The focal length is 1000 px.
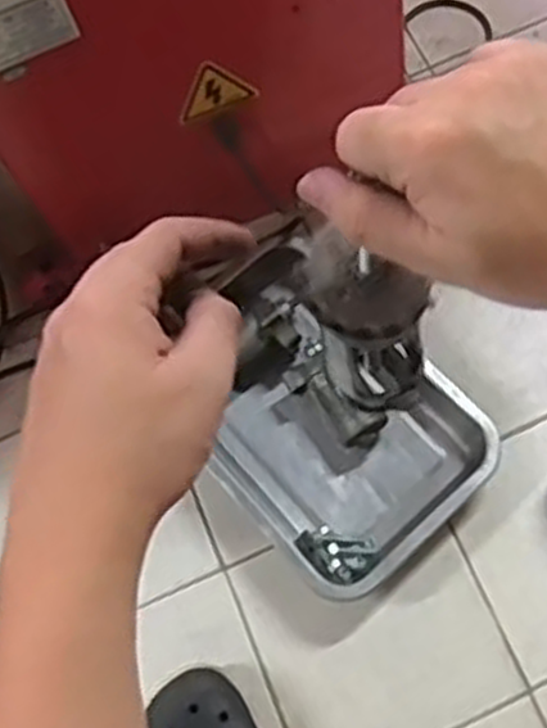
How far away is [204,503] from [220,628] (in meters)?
0.113

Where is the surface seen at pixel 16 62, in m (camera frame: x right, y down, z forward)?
(-0.183, -0.216, 0.712)

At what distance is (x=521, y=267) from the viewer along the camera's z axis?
304 millimetres

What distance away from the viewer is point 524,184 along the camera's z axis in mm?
297

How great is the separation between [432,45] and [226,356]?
0.880 meters

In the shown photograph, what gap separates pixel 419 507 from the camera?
3.057 feet

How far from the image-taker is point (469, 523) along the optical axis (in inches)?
36.10

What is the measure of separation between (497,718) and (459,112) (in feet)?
2.275

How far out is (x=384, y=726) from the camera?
2.875 ft

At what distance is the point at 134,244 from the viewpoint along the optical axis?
36.7cm

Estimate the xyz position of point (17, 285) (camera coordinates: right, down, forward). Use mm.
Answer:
(-261, -82, 1046)

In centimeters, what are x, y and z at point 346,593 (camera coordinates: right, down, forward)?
(6.3, 19.2, 86.7)

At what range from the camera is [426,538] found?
89.5cm

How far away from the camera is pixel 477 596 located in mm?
900

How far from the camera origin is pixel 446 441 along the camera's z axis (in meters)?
0.937

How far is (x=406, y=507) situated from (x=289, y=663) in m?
0.169
